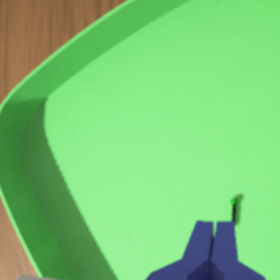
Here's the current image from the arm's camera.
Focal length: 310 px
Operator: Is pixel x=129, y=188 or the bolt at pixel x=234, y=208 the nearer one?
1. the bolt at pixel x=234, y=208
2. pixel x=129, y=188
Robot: 1.
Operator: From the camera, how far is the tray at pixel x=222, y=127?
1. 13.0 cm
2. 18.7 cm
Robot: 2.
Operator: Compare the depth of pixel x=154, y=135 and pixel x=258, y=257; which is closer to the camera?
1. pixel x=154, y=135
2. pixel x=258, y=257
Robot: 2.
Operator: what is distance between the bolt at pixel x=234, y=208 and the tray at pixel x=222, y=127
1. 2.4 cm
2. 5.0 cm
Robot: 2.
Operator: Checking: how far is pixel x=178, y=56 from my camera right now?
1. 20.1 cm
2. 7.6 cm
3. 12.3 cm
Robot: 1.
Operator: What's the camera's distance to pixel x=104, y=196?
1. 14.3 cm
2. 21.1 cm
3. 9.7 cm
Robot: 2.
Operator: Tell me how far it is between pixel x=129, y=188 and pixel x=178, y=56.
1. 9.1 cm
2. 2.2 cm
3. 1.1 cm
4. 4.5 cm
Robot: 1.
